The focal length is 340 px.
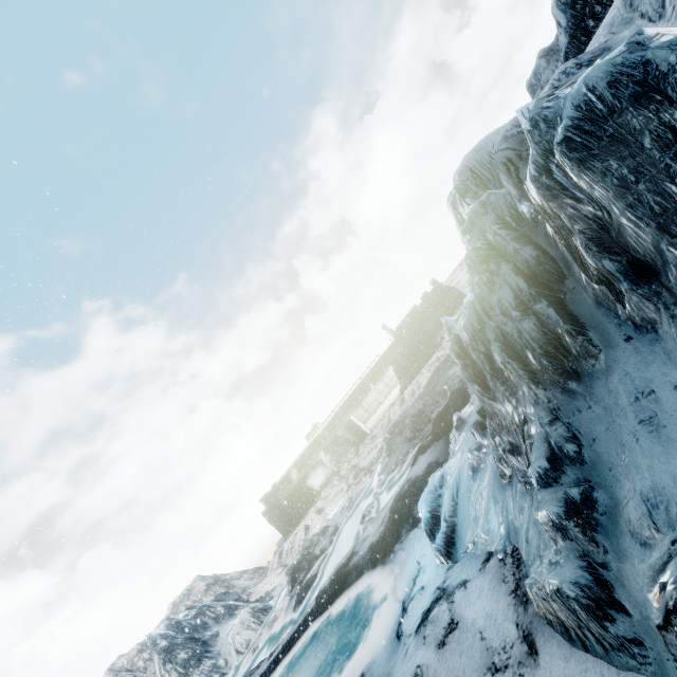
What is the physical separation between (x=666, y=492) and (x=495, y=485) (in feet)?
12.7

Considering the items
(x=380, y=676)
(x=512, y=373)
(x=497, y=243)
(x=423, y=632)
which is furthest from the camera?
(x=380, y=676)

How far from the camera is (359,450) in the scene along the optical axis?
3359 cm

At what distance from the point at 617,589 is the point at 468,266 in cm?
452

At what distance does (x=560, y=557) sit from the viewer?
389 cm

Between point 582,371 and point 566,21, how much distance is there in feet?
51.6

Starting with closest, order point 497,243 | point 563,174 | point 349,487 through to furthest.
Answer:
point 563,174
point 497,243
point 349,487

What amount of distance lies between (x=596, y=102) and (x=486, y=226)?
2.68 m

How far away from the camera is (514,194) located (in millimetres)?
5359

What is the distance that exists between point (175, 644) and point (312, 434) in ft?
74.7

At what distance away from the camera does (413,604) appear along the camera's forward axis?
7434 millimetres

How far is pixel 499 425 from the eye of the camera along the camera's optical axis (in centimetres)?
570

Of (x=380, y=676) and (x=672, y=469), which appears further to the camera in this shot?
(x=380, y=676)

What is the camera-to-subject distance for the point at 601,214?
11.8ft

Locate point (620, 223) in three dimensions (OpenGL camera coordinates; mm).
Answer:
(2801, 1140, -3363)

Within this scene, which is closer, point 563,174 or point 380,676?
point 563,174

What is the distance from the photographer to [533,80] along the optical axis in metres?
34.3

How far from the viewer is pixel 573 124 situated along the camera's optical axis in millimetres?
3316

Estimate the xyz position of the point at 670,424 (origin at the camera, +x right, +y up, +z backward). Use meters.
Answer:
(3.12, -0.81, -3.18)

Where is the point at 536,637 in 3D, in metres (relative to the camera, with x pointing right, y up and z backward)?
(2.54, -3.82, -4.33)

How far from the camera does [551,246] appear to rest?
4742mm

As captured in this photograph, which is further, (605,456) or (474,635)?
(474,635)

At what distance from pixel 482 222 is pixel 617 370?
3.27 m
